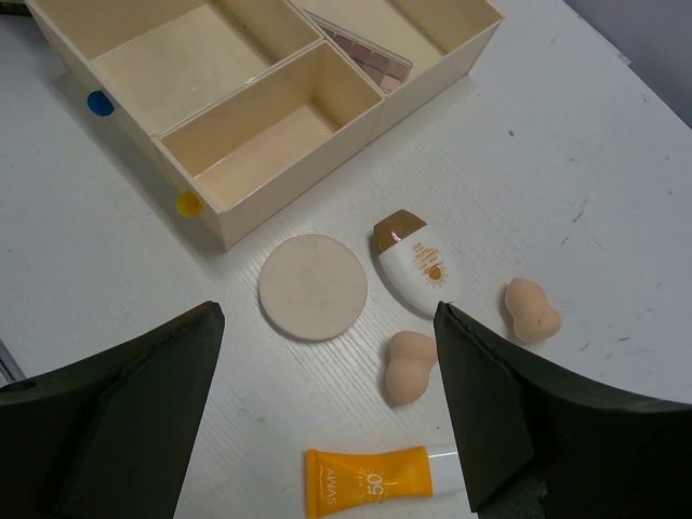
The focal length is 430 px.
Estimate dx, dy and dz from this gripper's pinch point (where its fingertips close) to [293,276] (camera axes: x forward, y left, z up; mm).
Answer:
(193, 36, 8)

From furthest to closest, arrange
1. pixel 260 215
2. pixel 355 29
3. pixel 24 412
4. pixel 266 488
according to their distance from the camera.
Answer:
1. pixel 355 29
2. pixel 260 215
3. pixel 266 488
4. pixel 24 412

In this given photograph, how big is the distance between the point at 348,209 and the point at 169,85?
19.9cm

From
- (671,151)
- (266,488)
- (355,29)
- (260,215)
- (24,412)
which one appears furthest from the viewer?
(671,151)

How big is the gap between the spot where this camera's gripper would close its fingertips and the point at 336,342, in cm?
19.8

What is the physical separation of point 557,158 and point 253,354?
0.371 meters

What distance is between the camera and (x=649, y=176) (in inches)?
18.45

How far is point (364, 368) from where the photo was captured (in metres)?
0.340

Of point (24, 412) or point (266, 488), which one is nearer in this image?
point (24, 412)

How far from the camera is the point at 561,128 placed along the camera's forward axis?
1.528ft

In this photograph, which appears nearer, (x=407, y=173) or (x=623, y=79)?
(x=407, y=173)

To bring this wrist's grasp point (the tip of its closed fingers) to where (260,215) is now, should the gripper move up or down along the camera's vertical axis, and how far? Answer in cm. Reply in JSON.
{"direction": "up", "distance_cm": 5.7}

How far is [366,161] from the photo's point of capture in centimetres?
40.3

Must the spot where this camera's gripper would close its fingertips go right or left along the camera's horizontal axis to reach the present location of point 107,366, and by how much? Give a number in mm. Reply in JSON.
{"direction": "left", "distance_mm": 43}

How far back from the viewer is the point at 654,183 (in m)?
0.467

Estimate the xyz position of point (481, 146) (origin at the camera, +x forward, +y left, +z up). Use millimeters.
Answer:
(436, -140, 124)

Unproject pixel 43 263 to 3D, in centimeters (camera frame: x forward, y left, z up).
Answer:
(31.8, 23.0, 0.2)

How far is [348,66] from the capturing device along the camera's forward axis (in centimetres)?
34.5

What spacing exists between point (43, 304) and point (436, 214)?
1.084ft

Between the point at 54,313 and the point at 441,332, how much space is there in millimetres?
299

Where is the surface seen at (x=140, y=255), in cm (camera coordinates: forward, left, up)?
(33.4, 16.3, 0.8)

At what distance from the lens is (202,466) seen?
11.66 inches

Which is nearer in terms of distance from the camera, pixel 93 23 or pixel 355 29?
pixel 93 23

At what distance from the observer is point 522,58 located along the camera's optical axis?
0.488 metres

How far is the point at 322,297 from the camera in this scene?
34.2 cm

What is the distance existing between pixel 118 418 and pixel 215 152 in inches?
12.26

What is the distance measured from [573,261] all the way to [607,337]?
0.256 ft
